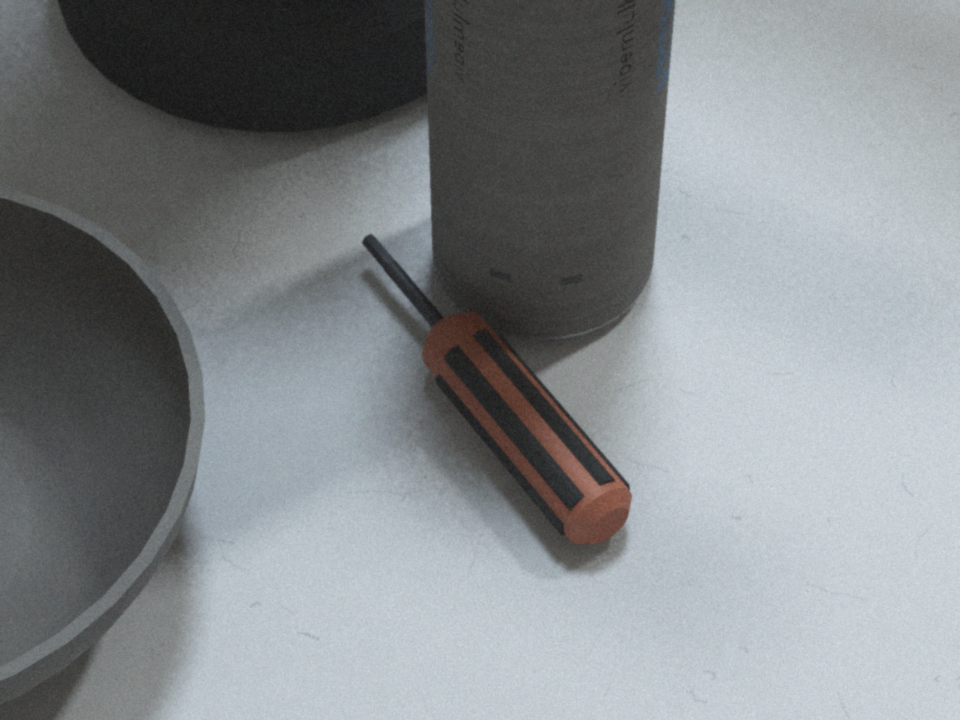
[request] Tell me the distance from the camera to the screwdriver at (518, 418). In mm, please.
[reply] 540
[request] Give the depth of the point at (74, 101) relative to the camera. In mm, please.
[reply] 621
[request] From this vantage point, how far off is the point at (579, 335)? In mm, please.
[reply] 575
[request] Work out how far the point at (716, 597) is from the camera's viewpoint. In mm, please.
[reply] 531
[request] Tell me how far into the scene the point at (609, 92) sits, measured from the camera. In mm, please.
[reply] 506
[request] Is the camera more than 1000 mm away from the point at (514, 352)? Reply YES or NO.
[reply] NO.
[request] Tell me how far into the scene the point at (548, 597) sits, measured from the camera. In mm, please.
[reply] 532
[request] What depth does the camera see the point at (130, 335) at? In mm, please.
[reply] 541
